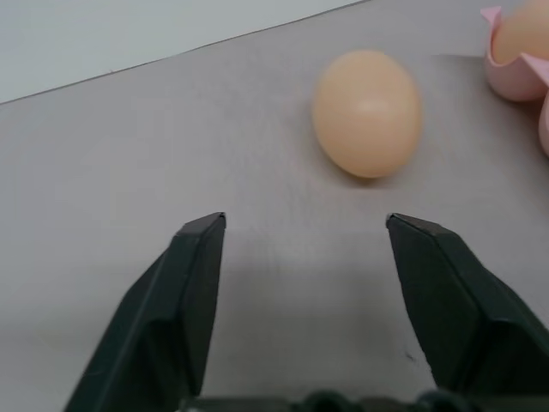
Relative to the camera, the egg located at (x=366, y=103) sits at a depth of 108 millimeters.
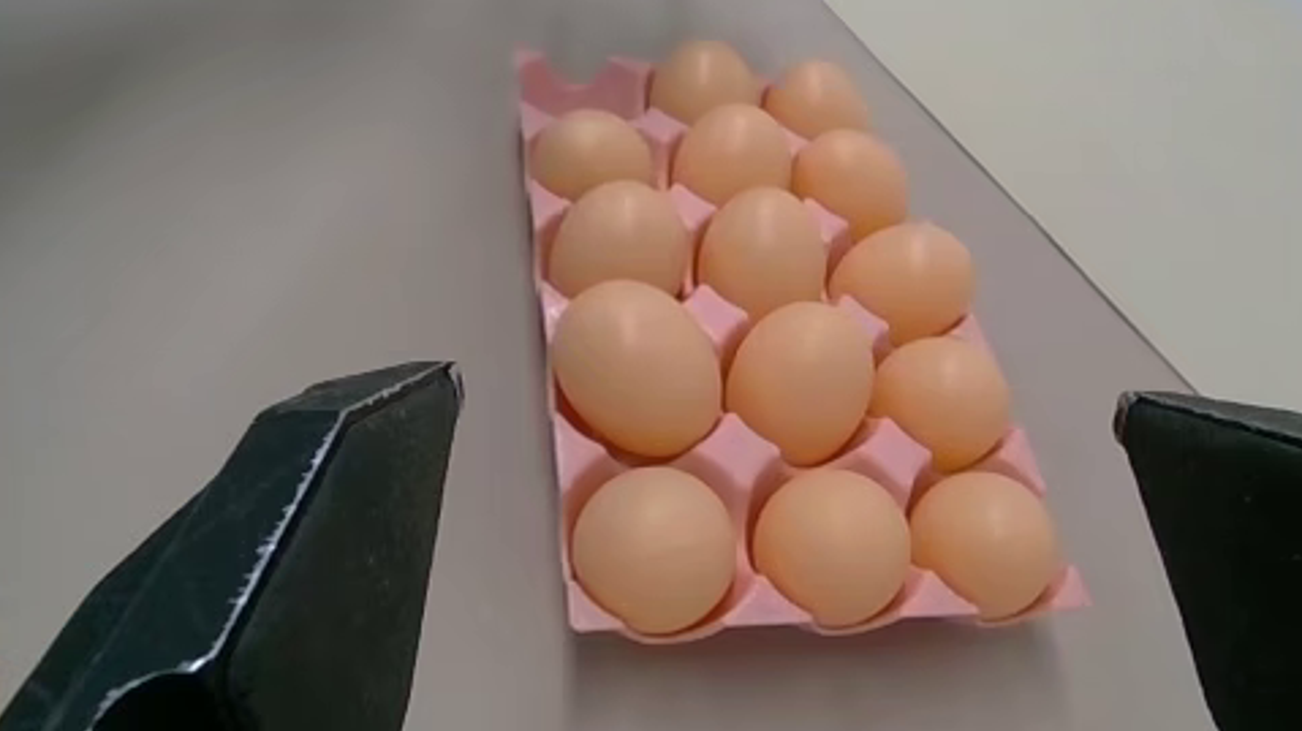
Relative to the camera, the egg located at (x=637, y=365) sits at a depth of 269 millimeters.
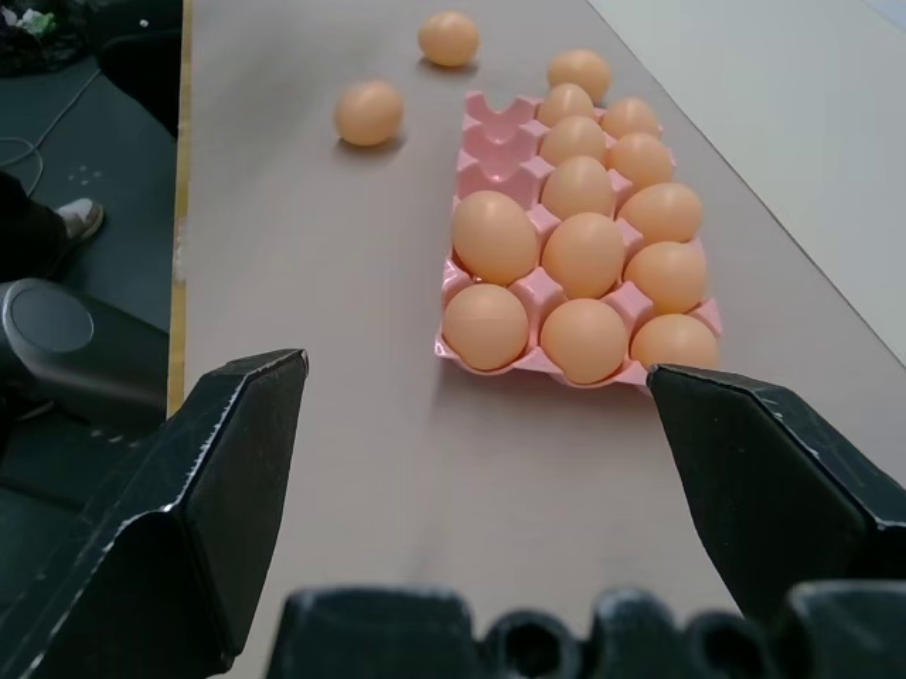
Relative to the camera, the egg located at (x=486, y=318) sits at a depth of 242 millimeters.
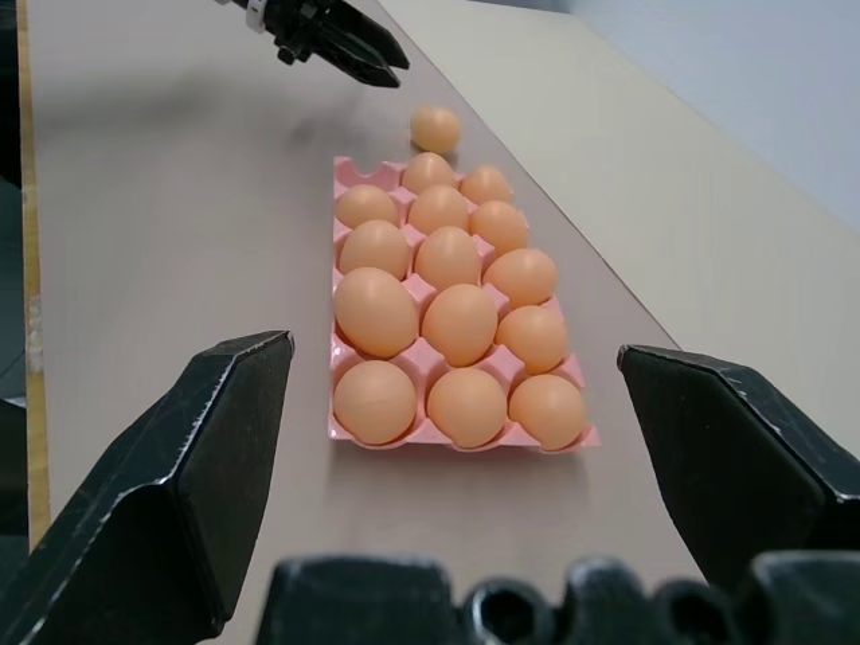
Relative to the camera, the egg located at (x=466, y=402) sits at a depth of 247 millimeters.
